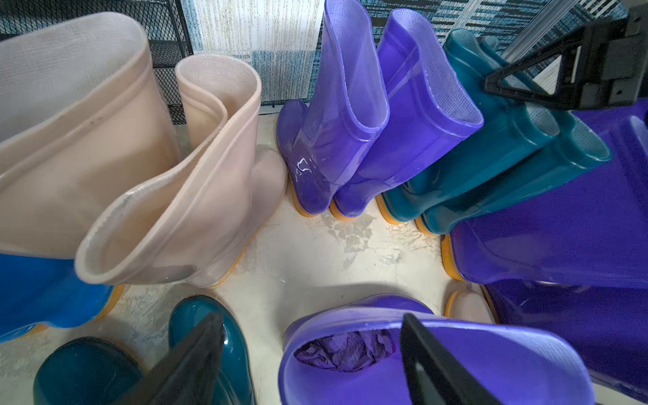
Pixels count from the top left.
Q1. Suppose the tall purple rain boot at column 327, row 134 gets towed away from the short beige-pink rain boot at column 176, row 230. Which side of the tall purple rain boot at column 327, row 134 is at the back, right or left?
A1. left

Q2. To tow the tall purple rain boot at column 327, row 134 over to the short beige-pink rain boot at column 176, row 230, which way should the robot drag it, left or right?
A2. left

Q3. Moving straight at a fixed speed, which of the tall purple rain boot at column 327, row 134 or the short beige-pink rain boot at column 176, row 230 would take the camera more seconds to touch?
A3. the tall purple rain boot

